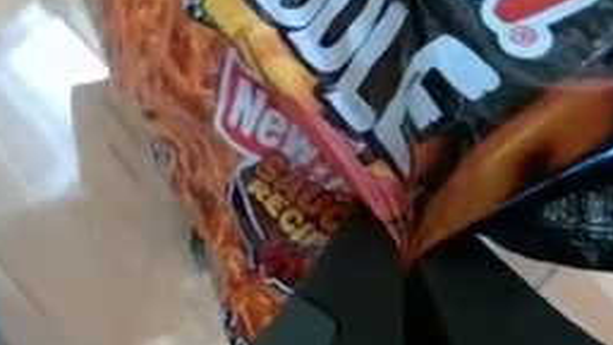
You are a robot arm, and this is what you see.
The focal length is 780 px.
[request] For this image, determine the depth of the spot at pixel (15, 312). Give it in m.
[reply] Its depth is about 0.249 meters.
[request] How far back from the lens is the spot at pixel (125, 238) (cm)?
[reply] Roughly 26.2 centimeters.
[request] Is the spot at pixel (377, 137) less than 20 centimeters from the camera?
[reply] Yes
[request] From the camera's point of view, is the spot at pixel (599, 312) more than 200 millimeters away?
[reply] Yes
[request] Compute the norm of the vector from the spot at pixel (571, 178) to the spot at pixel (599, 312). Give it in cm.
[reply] The distance is about 25.2 centimeters.
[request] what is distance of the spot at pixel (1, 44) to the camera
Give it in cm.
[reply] Maybe 25.6 centimeters.
